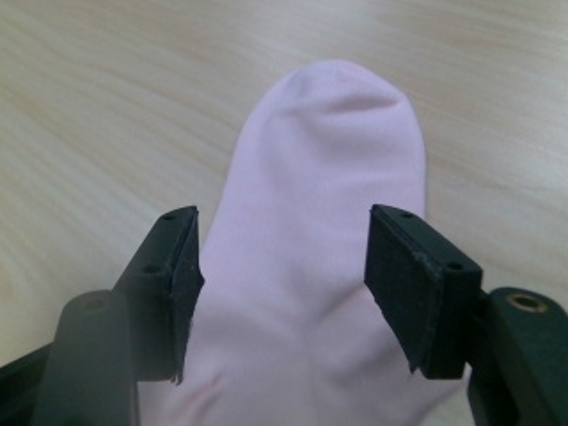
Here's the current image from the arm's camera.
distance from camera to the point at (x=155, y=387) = 11.9cm.
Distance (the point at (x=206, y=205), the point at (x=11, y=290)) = 8.0cm.
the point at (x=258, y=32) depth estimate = 22.0cm.
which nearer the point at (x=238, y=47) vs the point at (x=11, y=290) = The point at (x=11, y=290).
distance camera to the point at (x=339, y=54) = 21.0cm.
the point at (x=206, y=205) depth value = 15.7cm.
